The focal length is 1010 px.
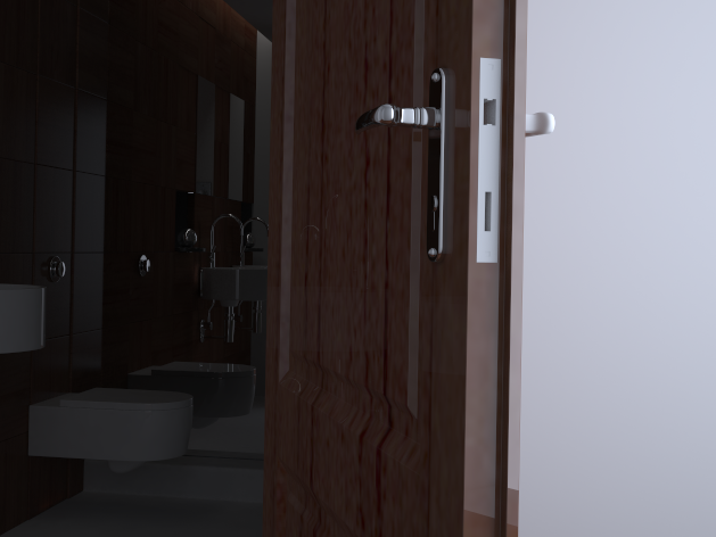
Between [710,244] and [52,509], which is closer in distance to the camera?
[710,244]

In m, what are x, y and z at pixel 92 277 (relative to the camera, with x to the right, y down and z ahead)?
(-1.07, 0.03, 4.06)

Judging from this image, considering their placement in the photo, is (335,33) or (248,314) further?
(248,314)

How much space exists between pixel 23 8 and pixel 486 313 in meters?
3.17

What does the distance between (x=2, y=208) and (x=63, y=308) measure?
0.59 metres

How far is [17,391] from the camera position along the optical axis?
3.49m

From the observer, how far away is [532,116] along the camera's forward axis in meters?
0.74

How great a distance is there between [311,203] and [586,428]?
489 millimetres

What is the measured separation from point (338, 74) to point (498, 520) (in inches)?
19.7

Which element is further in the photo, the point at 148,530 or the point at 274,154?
the point at 148,530

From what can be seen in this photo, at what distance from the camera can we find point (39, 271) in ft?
11.8

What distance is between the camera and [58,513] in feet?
12.1

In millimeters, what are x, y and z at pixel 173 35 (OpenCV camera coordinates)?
(-760, -959, 4111)

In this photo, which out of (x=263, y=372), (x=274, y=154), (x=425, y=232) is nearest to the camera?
(x=425, y=232)

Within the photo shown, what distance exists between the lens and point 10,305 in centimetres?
263

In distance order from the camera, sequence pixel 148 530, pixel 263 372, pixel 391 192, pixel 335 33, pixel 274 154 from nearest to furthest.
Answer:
pixel 391 192 < pixel 335 33 < pixel 274 154 < pixel 148 530 < pixel 263 372

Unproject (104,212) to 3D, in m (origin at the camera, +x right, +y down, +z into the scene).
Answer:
(-1.05, -0.23, 4.16)

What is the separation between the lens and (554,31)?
4.31ft

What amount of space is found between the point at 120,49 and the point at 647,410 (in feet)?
10.9

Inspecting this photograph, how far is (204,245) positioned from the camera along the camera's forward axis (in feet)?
13.5

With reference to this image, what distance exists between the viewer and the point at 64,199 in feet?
12.5

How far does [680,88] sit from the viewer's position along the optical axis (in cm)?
129

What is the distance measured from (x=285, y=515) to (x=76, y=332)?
2.88m
